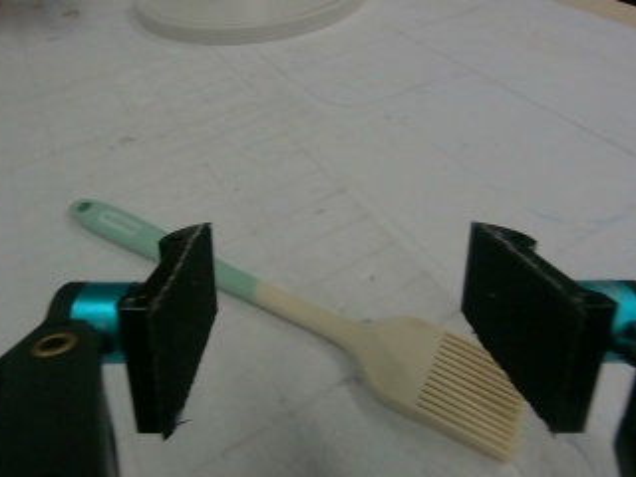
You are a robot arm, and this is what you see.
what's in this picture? a silicone-style basting brush with a green and cream handle lies on a marked-up white surface between two black gripper fingers, with part of a round white base behind it.
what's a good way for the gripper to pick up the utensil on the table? grip it across the narrow handle rather than by the flexible-looking bristles.
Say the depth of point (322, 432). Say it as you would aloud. Thirteen centimetres
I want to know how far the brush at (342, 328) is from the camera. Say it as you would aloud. Fifteen centimetres
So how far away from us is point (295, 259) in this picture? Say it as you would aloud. Eighteen centimetres
